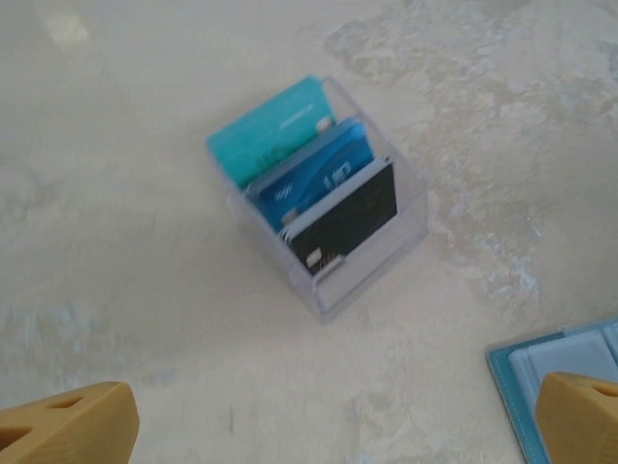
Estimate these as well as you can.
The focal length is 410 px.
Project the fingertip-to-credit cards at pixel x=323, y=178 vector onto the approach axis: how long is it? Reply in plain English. Around 7.2 inches forward.
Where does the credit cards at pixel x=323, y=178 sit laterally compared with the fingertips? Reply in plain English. My estimate is 0.2 inches left.
